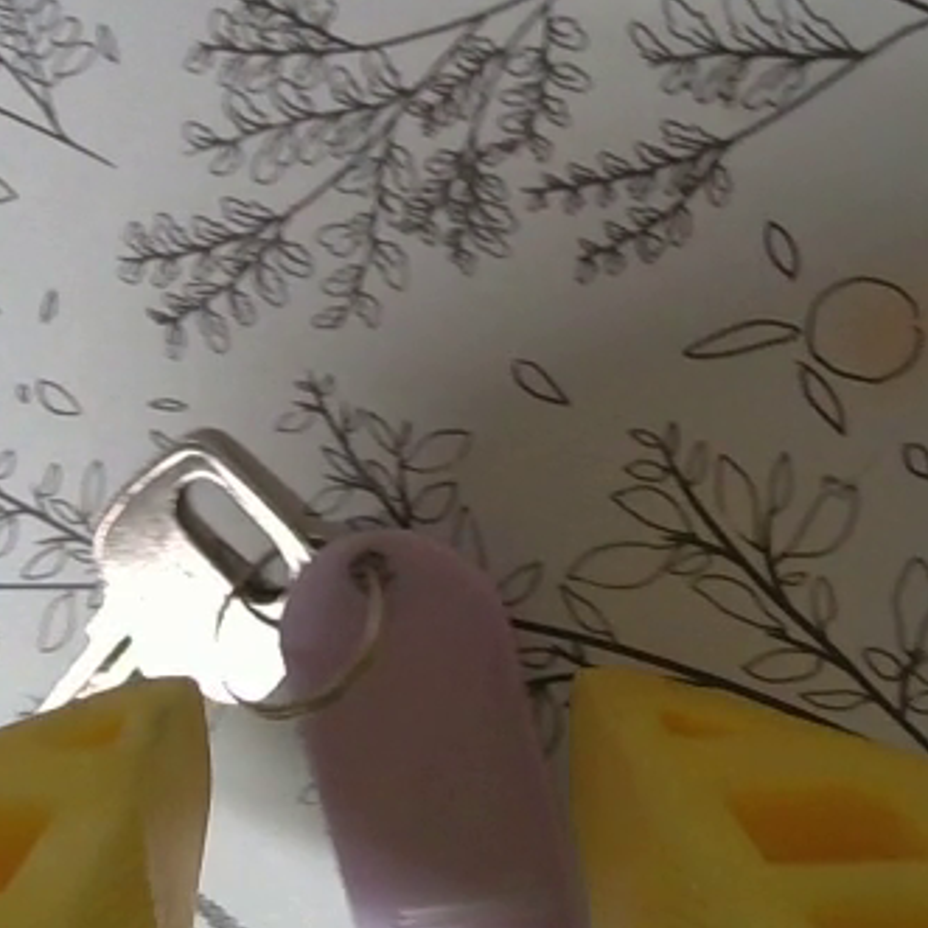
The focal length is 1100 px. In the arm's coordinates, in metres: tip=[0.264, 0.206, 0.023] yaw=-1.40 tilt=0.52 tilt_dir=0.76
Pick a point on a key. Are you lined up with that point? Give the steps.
Key: at (172, 573)
Where the gripper would land: (413, 690)
Error right in the picture ≈ -0.027 m
Error up in the picture ≈ 0.009 m
Picture right, in the arm's axes = (cos(yaw), sin(yaw)) = (cos(-1.40), sin(-1.40)) = (0.170, -0.985)
Picture up, in the arm's axes = (-sin(yaw), cos(yaw)) = (0.985, 0.170)
Move = error right × picture right + error up × picture up = -0.027 × (0.170, -0.985) + 0.009 × (0.985, 0.170) = (0.004, 0.028) m
New position = tip + move = (0.264, 0.206) + (0.004, 0.028) = (0.268, 0.234) m
Distance to move = √(0.004² + 0.028²) = 0.028 m
Lined up (within 0.02 m)? 0.028 ≥ 0.02, so no
